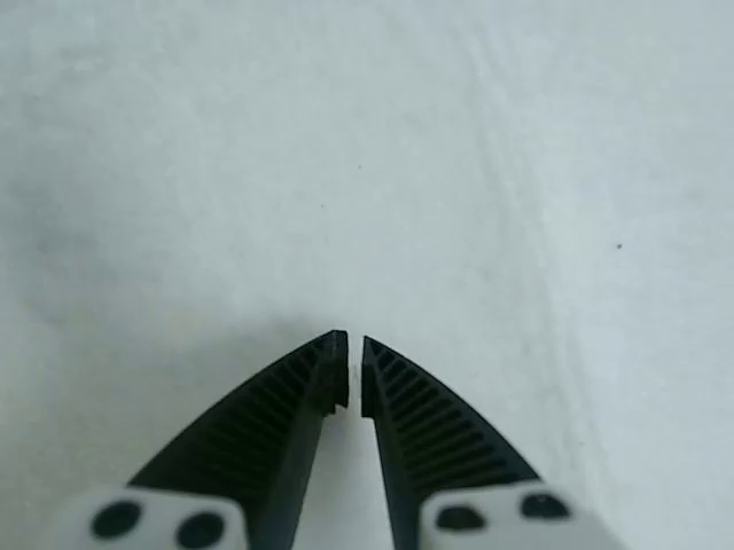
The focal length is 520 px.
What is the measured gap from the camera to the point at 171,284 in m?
0.17

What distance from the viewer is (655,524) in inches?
6.89

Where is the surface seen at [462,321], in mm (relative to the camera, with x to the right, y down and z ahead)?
(29, 16, 175)

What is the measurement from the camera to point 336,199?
176 millimetres

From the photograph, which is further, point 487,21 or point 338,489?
point 487,21

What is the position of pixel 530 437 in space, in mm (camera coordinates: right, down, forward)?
(51, 54, 172)

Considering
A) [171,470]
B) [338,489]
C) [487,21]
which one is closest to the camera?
[171,470]

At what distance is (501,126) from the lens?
0.621 ft

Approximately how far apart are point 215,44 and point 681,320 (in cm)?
19.0

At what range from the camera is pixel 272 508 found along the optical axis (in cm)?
8.4

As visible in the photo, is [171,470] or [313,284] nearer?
[171,470]

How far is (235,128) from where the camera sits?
6.90 inches

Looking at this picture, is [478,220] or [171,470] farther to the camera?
[478,220]

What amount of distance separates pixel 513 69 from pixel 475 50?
0.051ft

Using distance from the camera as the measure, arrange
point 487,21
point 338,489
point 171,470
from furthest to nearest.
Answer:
point 487,21 > point 338,489 > point 171,470

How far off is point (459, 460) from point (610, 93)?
16.1 centimetres

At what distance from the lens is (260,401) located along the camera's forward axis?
0.11 m

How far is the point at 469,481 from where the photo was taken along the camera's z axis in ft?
0.29

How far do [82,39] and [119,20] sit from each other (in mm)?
14

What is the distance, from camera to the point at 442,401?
11.0 cm

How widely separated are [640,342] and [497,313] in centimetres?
5.3

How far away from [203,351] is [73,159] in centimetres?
7.6

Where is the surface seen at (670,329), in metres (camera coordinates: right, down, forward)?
(0.104, 0.019, 0.185)
